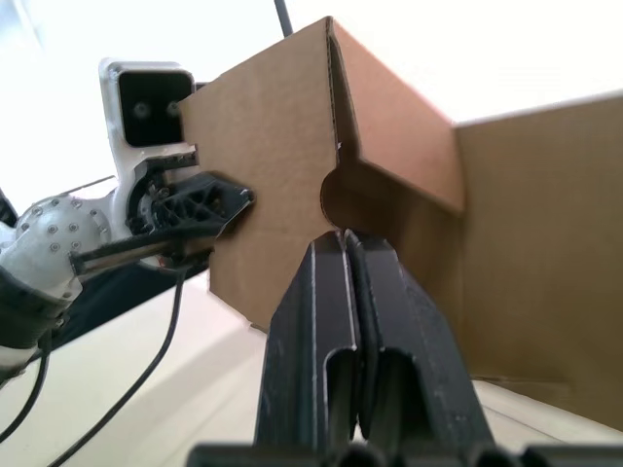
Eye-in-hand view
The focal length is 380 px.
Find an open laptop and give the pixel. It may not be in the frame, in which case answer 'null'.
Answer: null
how far is it the point at 86,198 to the small cardboard box near 293,165
Say it as you would aloud. It may not be in the frame, in which case answer 'null'.
Answer: twenty centimetres
